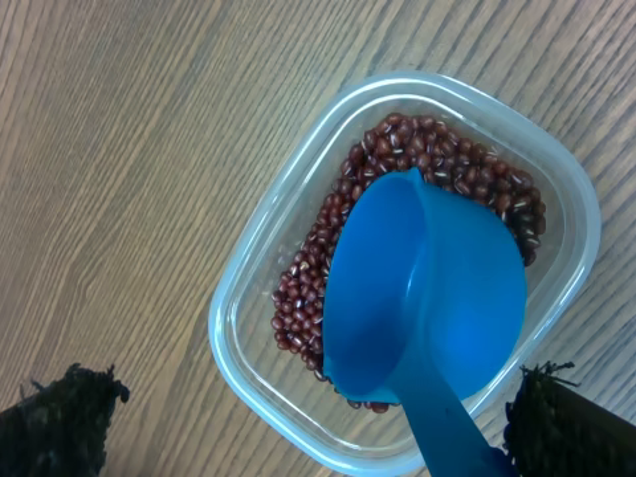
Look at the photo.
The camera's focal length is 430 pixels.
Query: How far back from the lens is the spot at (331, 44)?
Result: Approx. 23.8 cm
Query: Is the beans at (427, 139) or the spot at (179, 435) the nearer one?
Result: The beans at (427, 139)
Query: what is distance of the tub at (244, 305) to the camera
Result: Approx. 19.7 cm
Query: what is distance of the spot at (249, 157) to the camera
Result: Approx. 25.9 cm
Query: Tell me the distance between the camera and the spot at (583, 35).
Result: Approx. 20.3 cm
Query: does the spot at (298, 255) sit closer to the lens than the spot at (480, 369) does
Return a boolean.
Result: False
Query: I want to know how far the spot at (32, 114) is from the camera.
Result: Approx. 30.2 cm
